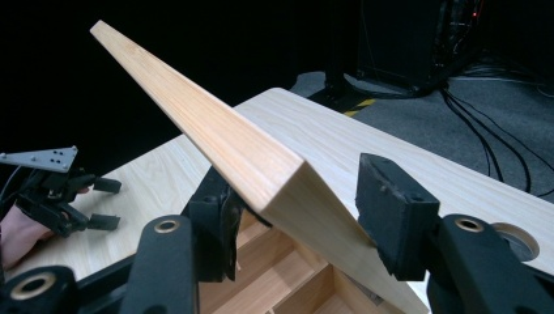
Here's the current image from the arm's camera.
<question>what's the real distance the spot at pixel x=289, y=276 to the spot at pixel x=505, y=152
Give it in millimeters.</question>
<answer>1304 mm.</answer>
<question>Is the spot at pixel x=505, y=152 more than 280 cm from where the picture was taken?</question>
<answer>No.</answer>
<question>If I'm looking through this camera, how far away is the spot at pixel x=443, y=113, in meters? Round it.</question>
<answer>1.46 m.</answer>
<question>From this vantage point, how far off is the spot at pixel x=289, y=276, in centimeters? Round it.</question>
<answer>33 cm.</answer>
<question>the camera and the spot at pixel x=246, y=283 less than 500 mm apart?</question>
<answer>Yes.</answer>
